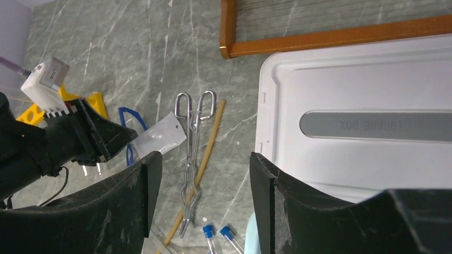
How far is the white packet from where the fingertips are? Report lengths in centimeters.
30.2
